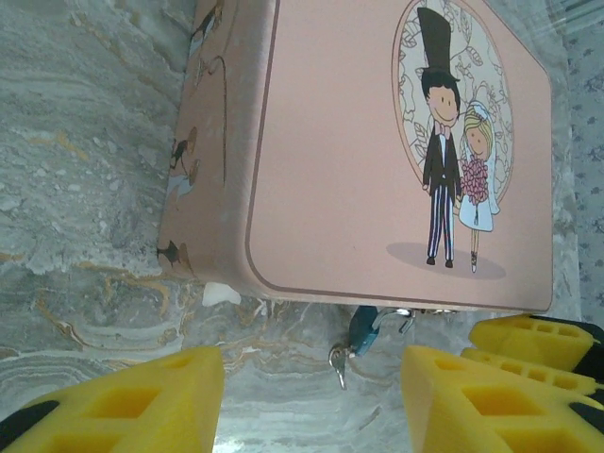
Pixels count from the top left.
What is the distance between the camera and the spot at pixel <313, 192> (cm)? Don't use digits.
Twelve centimetres
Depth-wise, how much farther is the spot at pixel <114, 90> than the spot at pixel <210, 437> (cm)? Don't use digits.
Eight centimetres
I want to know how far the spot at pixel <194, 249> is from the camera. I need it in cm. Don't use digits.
Thirteen centimetres
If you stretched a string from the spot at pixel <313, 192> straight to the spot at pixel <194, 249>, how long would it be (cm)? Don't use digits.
Five centimetres
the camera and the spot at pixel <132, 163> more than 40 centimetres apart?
No
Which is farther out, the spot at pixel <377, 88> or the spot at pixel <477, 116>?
The spot at pixel <477, 116>
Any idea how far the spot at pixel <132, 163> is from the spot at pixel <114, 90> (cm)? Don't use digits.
Three centimetres
